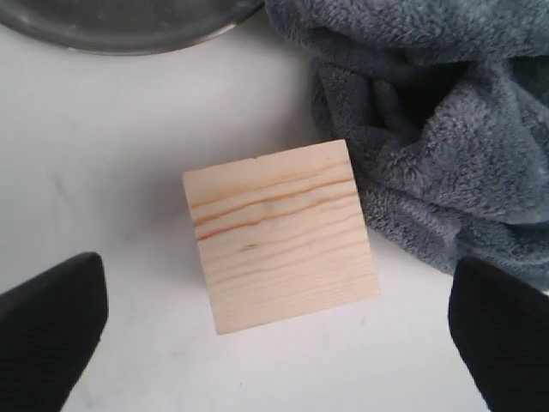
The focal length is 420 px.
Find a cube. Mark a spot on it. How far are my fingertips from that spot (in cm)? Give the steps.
Where the fingertips would meet: pixel (279, 307), depth ≈ 12.0 cm
Cube: pixel (280, 234), depth ≈ 19.3 cm
Ahead = object depth − fingertip depth = 19.3 − 12.0 = 7.3 cm
Right of the fingertips ≈ 0.1 cm
Down from the fingertips ≈ -1.3 cm
Distance = √(ahead² + right² + down²) = √(7.3² + 0.1² + (-1.3)²) = 7.4 cm
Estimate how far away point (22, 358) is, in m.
0.09
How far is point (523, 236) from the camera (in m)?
0.24
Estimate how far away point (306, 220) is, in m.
0.19
